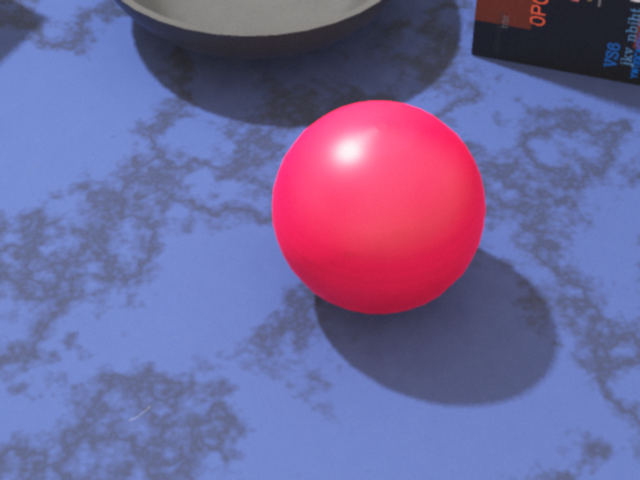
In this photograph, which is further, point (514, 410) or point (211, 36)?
point (211, 36)

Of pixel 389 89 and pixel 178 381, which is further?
pixel 389 89

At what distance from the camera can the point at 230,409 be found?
0.429m

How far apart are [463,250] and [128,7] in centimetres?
17.3

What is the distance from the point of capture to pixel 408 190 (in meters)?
0.410

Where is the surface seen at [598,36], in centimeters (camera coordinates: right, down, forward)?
(10.4, -7.6, 52.7)

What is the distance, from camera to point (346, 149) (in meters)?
0.416

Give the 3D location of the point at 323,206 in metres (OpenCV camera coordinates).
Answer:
(0.001, -0.010, 0.414)

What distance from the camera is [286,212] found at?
425 mm

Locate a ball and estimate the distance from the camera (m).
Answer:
[378, 207], 0.409 m

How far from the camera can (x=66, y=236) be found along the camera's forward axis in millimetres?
481

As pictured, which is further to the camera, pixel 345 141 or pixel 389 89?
pixel 389 89

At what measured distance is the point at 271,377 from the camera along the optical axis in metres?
0.437

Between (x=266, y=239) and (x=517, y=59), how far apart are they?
13.5cm

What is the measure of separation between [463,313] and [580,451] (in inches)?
2.47

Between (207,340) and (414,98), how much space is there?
0.459 ft

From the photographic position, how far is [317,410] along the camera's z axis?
42.8 cm

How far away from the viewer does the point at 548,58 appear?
54.1 cm
